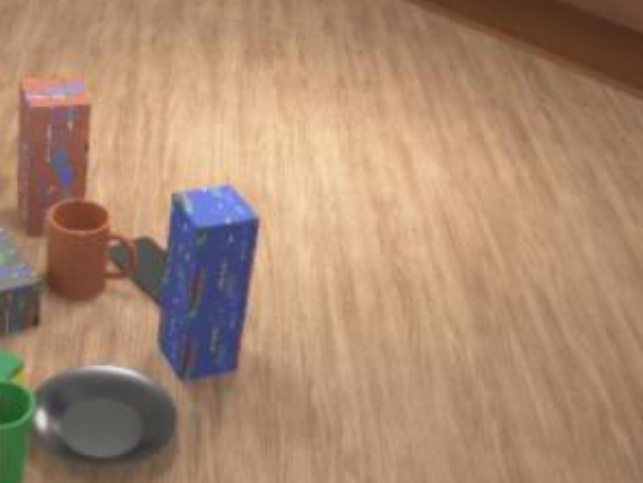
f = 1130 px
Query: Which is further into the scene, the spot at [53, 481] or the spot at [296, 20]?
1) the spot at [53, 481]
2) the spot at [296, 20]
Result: 2)
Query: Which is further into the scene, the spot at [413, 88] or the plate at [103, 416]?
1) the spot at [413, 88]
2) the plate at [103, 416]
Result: 1)
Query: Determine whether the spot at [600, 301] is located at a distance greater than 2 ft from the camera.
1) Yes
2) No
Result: 1)
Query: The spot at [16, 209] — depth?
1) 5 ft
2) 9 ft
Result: 1)
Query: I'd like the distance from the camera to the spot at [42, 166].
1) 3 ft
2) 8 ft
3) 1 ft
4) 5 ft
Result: 4)
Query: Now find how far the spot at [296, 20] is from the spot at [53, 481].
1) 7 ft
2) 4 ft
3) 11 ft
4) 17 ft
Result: 2)
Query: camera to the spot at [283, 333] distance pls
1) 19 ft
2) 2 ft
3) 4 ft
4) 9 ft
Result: 3)
